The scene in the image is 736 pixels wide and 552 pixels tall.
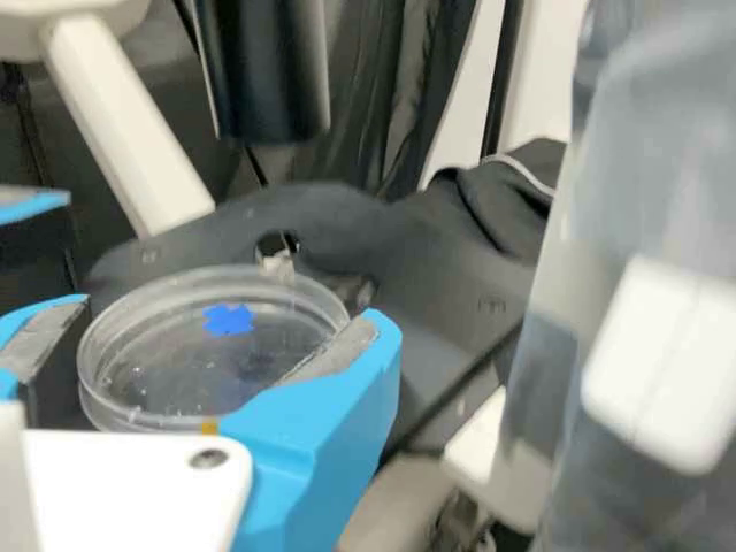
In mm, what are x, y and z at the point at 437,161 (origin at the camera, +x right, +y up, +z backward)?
(176, 311, -1364)

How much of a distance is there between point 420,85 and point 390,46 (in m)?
0.15

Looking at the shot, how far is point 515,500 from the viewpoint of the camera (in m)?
0.16

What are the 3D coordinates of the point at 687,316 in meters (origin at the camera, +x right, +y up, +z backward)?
(0.042, -0.006, -0.067)

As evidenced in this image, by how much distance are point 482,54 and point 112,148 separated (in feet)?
3.31

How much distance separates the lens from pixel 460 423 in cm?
19.3

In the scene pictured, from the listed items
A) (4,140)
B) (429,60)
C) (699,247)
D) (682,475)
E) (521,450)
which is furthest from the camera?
(429,60)

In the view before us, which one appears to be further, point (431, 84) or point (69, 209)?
point (431, 84)

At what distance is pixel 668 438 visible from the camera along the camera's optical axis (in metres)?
0.07

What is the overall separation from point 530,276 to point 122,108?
0.26 meters

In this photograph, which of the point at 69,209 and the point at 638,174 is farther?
the point at 69,209

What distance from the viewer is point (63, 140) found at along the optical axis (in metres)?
0.74

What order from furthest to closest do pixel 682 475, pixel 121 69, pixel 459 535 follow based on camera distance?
pixel 121 69, pixel 459 535, pixel 682 475

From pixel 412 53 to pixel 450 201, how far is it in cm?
58.0

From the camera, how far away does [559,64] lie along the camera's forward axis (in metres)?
1.00

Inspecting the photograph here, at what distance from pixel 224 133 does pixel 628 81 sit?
158 mm

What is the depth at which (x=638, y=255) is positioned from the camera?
0.235 feet

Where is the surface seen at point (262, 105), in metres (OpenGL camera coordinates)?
(-0.041, 0.063, -0.186)

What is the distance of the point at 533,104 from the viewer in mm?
1082

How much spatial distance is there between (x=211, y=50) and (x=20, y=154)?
696 mm

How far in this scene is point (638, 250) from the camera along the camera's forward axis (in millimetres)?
72

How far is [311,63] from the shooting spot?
0.615 ft

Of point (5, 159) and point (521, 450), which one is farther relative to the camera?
point (5, 159)
